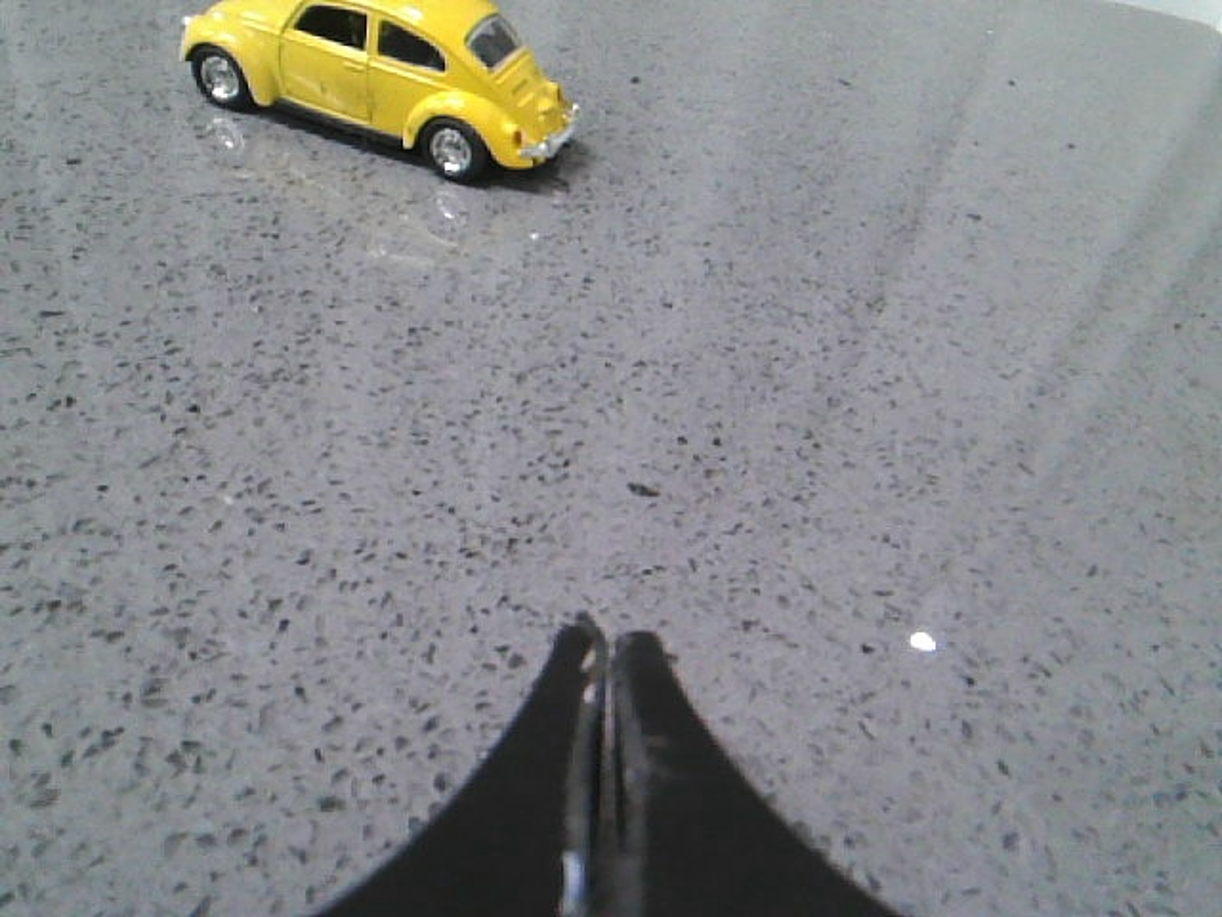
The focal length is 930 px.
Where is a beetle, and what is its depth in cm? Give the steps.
Position in the image: (373, 75)
Edges: (199, 90), (564, 90)
Apparent span = 564 − 199 = 365 px
Actual span ≈ 10.3 cm
Distance = focal length × actual span ÷ apparent span = 930 × 10.3 ÷ 365 = 26.2 cm
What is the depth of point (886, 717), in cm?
15.2
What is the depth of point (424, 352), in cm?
20.1
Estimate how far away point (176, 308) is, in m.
0.197
